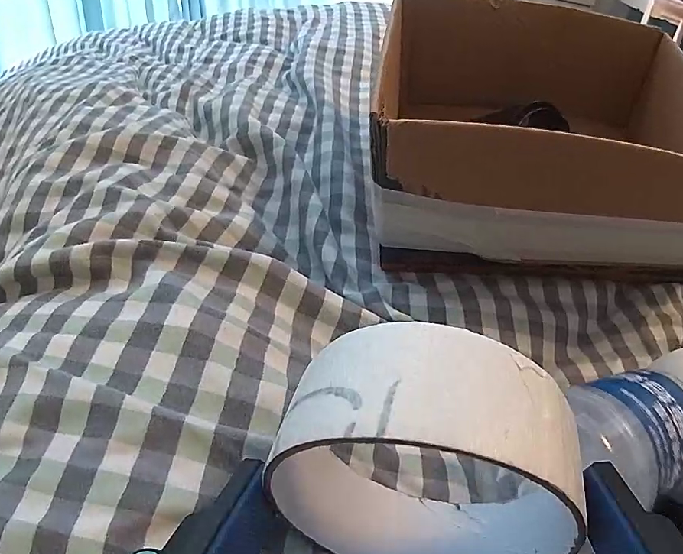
which nearer the surface at (x=141, y=358) vs the surface at (x=380, y=291): the surface at (x=141, y=358)
greater camera distance (the surface at (x=655, y=332), the surface at (x=51, y=520)): the surface at (x=655, y=332)
the surface at (x=512, y=6) camera range: 29.5cm
closest to lens, the surface at (x=590, y=315) or the surface at (x=587, y=371): the surface at (x=587, y=371)
the surface at (x=380, y=291) to the surface at (x=51, y=520) straight line: 19.2cm
distance from the surface at (x=587, y=371) to the surface at (x=512, y=6): 26.8cm
